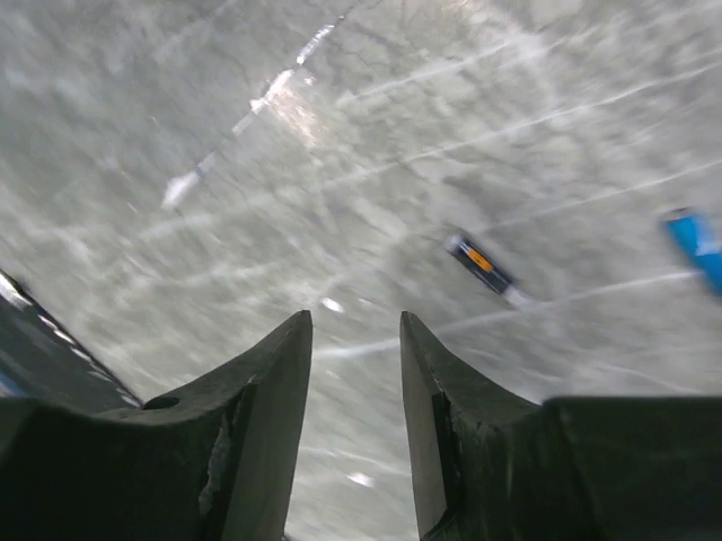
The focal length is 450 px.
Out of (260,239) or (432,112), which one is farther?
(260,239)

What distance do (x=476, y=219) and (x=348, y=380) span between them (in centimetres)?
10.2

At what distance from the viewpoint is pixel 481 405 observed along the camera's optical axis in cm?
7.4

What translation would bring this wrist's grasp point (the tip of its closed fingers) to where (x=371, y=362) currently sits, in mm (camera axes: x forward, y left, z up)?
(66, -6, -27)

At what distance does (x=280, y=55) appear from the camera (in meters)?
0.172

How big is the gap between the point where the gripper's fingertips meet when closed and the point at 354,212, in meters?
0.058

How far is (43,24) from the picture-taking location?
184 millimetres

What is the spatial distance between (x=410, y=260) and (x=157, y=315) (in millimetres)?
135

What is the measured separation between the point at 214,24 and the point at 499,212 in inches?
5.29

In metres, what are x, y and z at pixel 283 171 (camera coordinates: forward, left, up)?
(0.189, 0.036, 0.041)

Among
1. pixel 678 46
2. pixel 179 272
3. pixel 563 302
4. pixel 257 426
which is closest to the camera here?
pixel 257 426

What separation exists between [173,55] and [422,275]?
138 millimetres

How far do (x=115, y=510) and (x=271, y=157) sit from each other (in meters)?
0.161

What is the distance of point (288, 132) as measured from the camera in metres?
0.182

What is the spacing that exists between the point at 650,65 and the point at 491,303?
0.105 metres

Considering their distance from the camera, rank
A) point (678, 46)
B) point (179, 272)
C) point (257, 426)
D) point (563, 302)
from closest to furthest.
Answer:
point (257, 426) < point (678, 46) < point (563, 302) < point (179, 272)

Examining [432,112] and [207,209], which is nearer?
[432,112]

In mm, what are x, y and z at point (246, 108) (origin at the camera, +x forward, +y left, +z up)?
(182, 51, 66)

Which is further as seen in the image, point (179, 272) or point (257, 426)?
point (179, 272)

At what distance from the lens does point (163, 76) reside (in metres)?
0.183

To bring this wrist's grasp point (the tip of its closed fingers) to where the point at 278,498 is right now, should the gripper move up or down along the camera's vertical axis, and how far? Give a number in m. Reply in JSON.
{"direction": "down", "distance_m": 0.034}

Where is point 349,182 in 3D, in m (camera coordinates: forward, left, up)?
(0.185, 0.008, 0.036)

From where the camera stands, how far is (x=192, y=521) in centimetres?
6.1

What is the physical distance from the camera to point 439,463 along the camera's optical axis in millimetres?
64

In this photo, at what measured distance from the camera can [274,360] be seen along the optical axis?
100 mm

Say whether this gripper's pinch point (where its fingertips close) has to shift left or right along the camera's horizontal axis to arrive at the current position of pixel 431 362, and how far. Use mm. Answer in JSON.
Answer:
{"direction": "right", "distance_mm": 19}

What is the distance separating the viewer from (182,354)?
0.772 ft
